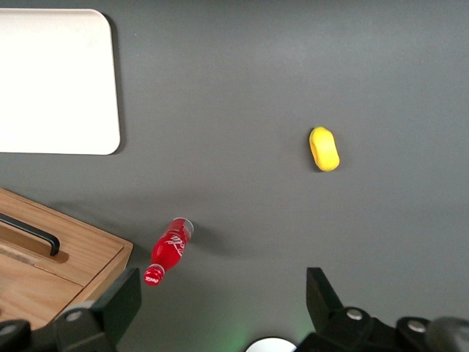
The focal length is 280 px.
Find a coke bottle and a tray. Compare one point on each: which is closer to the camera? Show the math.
Coke bottle: at (168, 251), depth ≈ 49.3 cm
Tray: at (55, 81), depth ≈ 54.3 cm
Depths: 49.3 < 54.3
Closer: coke bottle
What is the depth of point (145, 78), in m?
0.54
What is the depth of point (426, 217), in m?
0.58
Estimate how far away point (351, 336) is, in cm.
8.4
